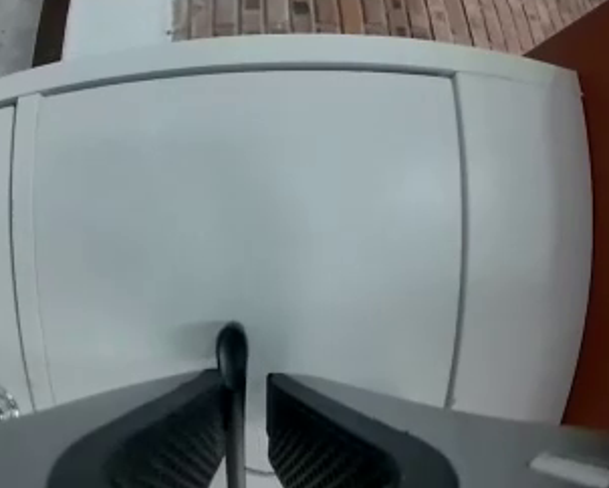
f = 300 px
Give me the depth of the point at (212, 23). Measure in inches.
The camera is 23.5 in from the point at (212, 23).
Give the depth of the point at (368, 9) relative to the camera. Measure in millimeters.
It's 641 mm away.
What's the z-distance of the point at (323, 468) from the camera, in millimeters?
Roughly 79 mm from the viewpoint.
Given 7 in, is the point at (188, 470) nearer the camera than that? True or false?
True
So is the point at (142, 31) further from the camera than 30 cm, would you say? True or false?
True
